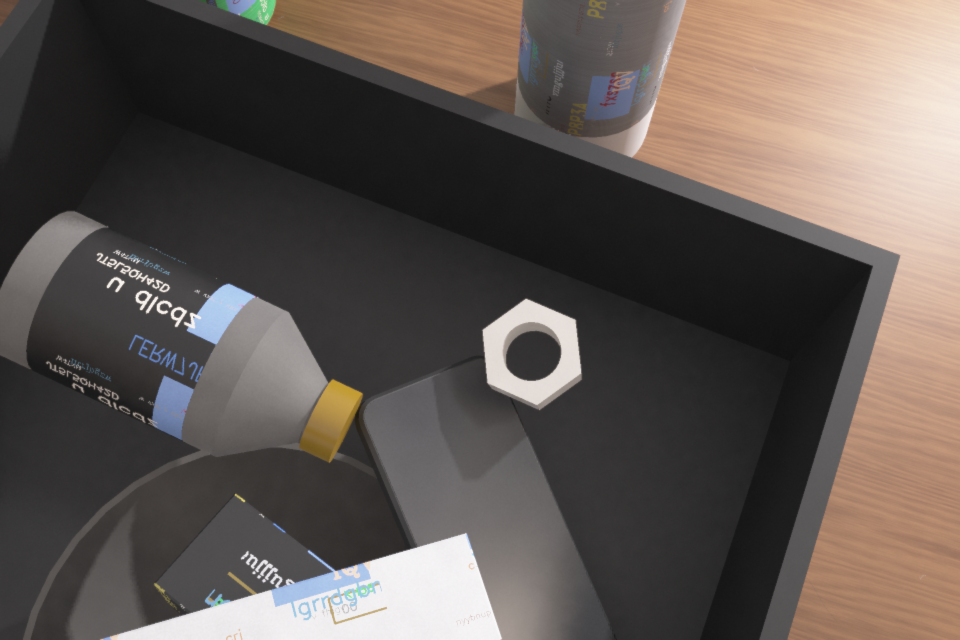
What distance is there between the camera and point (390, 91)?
17.86 inches

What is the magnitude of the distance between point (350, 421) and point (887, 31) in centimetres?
41.2

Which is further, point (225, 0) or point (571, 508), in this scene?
point (225, 0)

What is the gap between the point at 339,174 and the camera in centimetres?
55.0

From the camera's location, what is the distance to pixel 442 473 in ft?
1.389

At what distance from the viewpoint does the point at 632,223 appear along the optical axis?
47.1 centimetres

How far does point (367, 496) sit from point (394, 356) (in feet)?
0.295

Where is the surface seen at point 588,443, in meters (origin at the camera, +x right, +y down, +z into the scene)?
(0.054, 0.061, 0.514)

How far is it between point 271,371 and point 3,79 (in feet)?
0.661

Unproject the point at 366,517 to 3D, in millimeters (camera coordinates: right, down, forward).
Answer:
(-52, 90, 472)

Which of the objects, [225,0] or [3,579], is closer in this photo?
[3,579]

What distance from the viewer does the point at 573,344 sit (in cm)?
42.3

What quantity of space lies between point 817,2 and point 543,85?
8.46 inches

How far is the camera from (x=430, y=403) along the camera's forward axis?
16.91 inches

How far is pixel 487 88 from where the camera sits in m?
0.595

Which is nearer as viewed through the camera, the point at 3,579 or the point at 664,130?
the point at 3,579

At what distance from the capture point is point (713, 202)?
1.421 feet
